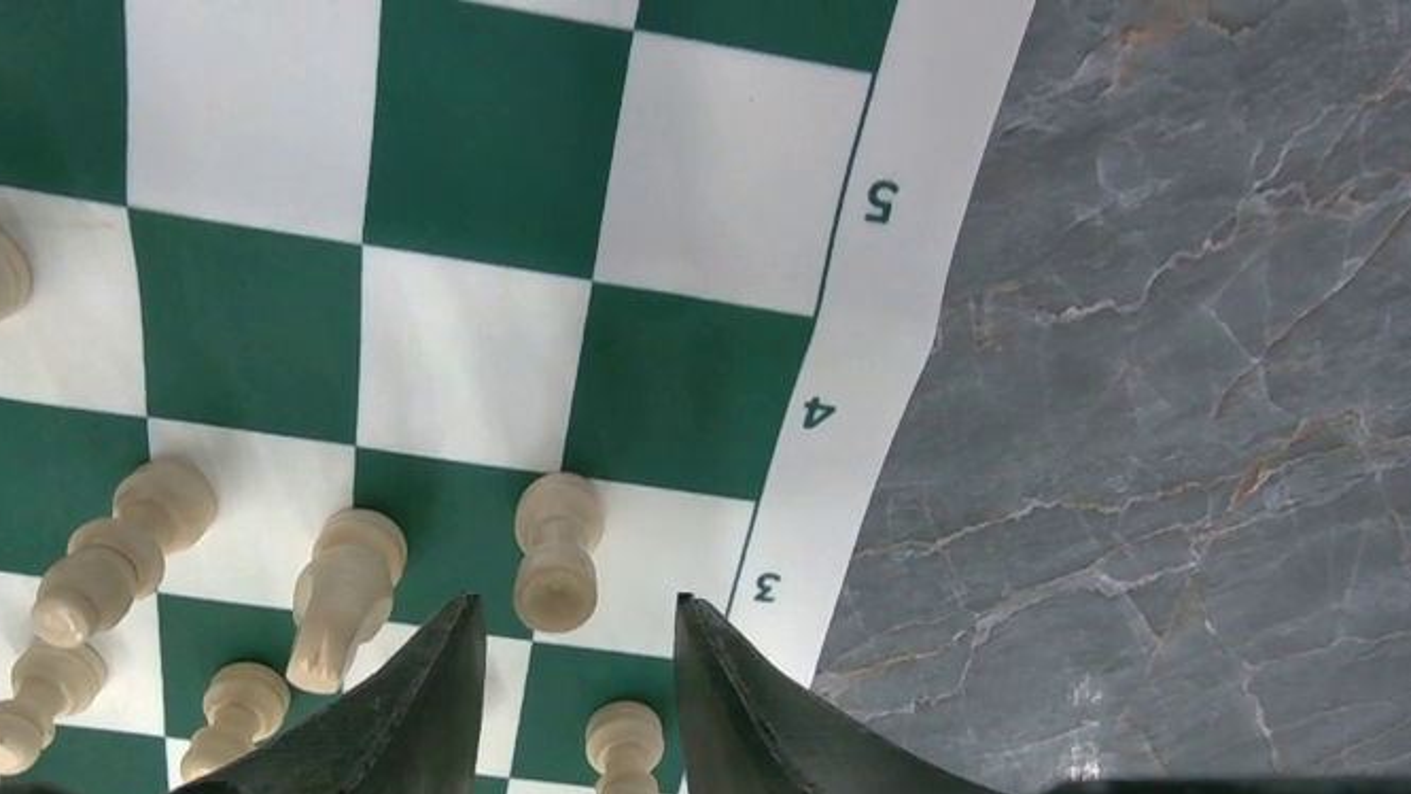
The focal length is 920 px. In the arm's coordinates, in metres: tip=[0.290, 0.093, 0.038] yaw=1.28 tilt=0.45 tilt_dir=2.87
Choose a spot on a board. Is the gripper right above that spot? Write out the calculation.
Board: at (459, 245)
Spot straight below the gripper: (577, 619)
Gap right in the image ≈ -0.018 m
Gap up in the image ≈ 0.056 m
Image right, in the arm's axes = (cos(yaw), sin(yaw)) = (cos(1.28), sin(1.28)) = (0.287, 0.958)
Image up, in the arm's axes = (-sin(yaw), cos(yaw)) = (-0.958, 0.287)
Move = gap right × image right + gap up × image up = -0.018 × (0.287, 0.958) + 0.056 × (-0.958, 0.287) = (-0.059, -0.001) m
Goal = tip + move = (0.290, 0.093) + (-0.059, -0.001) = (0.231, 0.092) m
Distance to move = √((-0.059)² + (-0.001)²) = 0.059 m
Lined up (within 0.02 m)? 0.059 ≥ 0.02, so no
